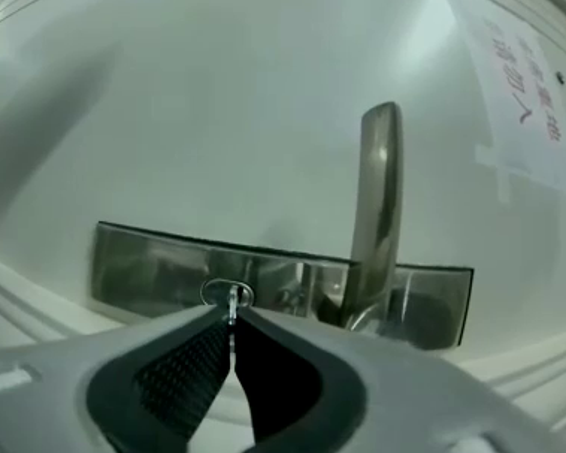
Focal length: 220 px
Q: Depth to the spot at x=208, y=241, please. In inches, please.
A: 6.7 inches
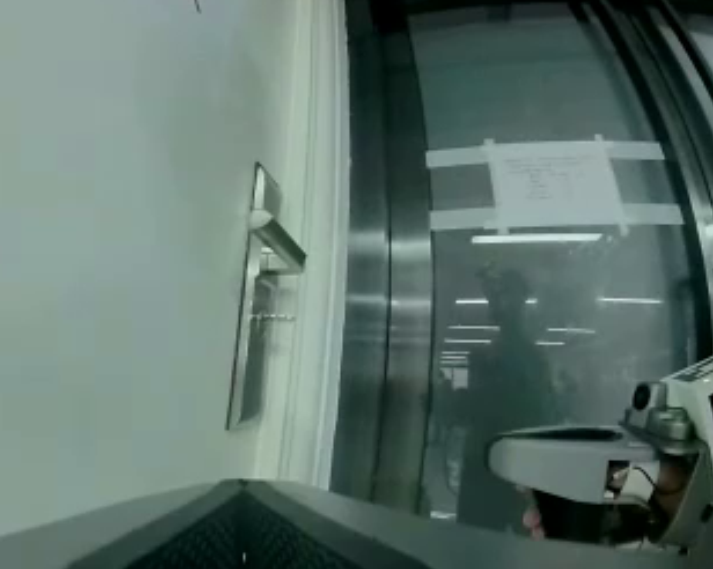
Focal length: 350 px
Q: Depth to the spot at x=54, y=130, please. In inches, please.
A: 5.9 inches
